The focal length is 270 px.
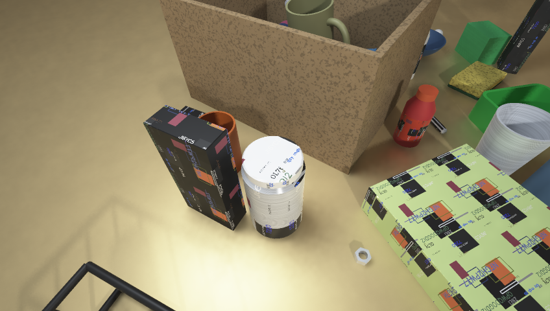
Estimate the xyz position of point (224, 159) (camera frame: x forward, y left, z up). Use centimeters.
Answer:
(31.3, 5.8, -0.4)

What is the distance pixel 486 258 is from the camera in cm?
31.6

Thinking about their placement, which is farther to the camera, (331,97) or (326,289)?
(331,97)

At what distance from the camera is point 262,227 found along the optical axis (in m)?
0.381

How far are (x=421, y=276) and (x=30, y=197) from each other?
24.46 inches

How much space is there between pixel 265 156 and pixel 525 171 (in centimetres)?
46.3

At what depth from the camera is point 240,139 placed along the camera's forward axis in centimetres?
54.0

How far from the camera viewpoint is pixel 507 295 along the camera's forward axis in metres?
0.290

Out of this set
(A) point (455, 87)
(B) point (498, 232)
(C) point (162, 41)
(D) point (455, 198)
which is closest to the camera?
(B) point (498, 232)

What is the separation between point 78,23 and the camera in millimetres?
935

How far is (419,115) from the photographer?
452 mm

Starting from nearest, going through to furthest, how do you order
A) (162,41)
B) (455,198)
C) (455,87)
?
(455,198)
(455,87)
(162,41)

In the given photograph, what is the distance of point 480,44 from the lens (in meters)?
0.646

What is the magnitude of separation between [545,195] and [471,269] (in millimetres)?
196

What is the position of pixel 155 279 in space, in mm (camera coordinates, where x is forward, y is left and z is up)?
(371, 162, -169)

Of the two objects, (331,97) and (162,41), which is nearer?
(331,97)

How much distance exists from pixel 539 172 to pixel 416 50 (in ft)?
0.883

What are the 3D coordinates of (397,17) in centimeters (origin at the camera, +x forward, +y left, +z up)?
(53.6, -24.0, 27.1)

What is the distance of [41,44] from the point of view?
2.759 ft

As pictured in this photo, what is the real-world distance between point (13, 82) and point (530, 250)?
42.96 inches

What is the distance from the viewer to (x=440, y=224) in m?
0.345

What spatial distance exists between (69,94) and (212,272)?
23.14 inches

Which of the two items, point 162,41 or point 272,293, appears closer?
point 272,293
